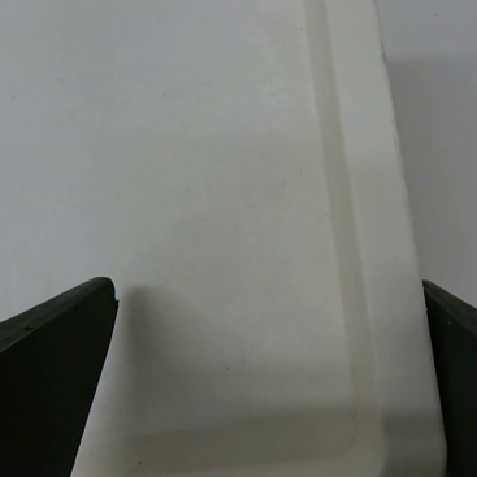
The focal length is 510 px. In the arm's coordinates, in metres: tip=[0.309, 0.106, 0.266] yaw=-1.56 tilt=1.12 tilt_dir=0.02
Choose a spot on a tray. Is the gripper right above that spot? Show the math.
Tray: at (352, 204)
Where the gripper would land: (261, 295)
Gap right in the image ≈ 0.026 m
Gap up in the image ≈ 0.020 m
Image right, in the arm's axes = (cos(yaw), sin(yaw)) = (cos(-1.56), sin(-1.56)) = (0.011, -1.000)
Image up, in the arm's axes = (-sin(yaw), cos(yaw)) = (1.000, 0.011)
Move = gap right × image right + gap up × image up = 0.026 × (0.011, -1.000) + 0.020 × (1.000, 0.011) = (0.020, -0.026) m
Goal = tip + move = (0.309, 0.106) + (0.020, -0.026) = (0.329, 0.080) m
Distance to move = √(0.020² + (-0.026)²) = 0.033 m
Lined up (within 0.02 m)? 0.033 ≥ 0.02, so no
